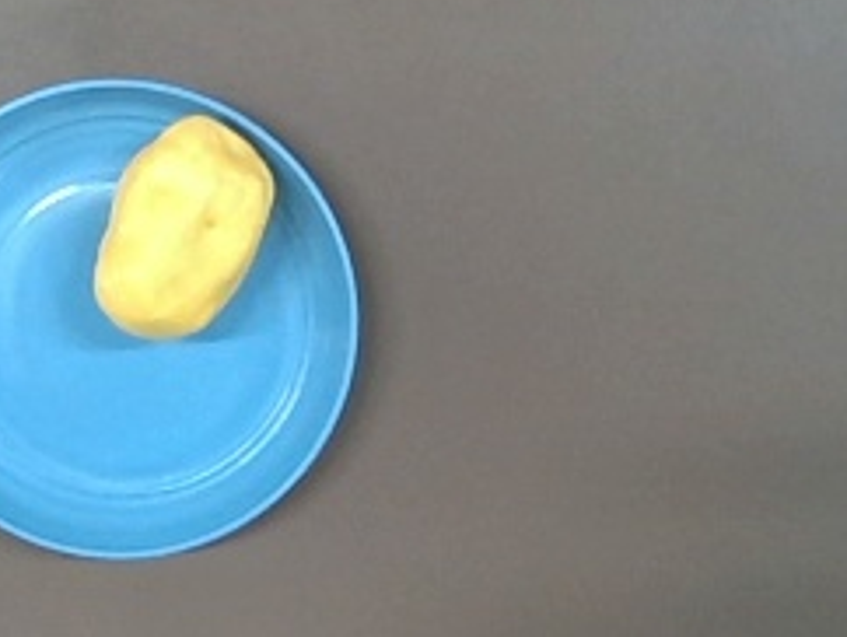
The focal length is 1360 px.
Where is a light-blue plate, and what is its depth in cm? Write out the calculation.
Location: (103, 442)
Opposite edges: (119, 82), (119, 558)
Apparent size = 558 − 82 = 476 px
Physical size ≈ 20.0 cm
Depth = focal length × physical size / apparent size = 1360 × 20.0 / 476 = 57.1 cm
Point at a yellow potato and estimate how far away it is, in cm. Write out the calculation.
Location: (194, 194)
Opposite edges: (144, 334), (223, 124)
Apparent size = √((223 − 144)² + (334 − 124)²) = 224 px
Physical size ≈ 8.8 cm
Depth = focal length × physical size / apparent size = 1360 × 8.8 / 224 = 53.4 cm
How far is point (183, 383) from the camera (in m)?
0.58
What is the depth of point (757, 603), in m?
0.59
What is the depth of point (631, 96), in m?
0.56
